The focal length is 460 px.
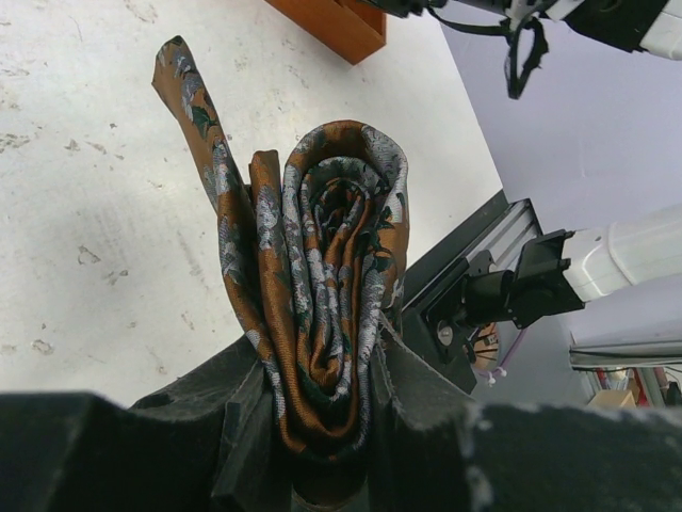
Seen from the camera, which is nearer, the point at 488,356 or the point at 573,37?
the point at 488,356

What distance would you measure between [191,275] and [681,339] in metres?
0.768

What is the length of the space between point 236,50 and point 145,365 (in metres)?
0.280

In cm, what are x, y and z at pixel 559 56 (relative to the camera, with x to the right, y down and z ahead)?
(32.9, -29.9, 68.6)

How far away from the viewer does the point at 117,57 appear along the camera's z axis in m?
0.333

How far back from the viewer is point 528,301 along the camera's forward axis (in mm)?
504

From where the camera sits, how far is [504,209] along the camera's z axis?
29.49 inches

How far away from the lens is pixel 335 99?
497 mm

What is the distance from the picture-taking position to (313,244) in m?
0.115

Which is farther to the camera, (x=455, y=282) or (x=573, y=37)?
(x=573, y=37)

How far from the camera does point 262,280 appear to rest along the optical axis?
0.349 ft

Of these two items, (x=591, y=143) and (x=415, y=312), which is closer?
(x=415, y=312)

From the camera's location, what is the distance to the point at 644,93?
643mm

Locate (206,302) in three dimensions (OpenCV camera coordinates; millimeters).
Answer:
(-100, 35, 344)

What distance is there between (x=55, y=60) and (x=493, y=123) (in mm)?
656

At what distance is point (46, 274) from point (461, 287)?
0.452 m

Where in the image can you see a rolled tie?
[333,245]

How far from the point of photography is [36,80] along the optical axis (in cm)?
29.1
